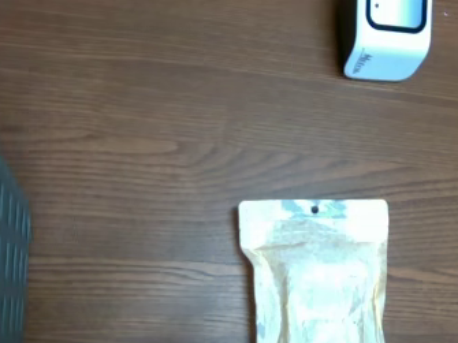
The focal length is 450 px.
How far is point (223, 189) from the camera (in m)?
0.460
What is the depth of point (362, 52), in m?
0.476
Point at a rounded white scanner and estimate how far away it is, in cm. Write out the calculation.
Location: (383, 14)
Edge pixels: (339, 31), (431, 31)
Size in pixels = 431 - 339 = 92 px
Actual size: about 10.0 cm
Distance = focal length * actual size / size in pixels = 450 * 10.0 / 92 = 48.9 cm
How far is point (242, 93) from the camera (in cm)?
48.4
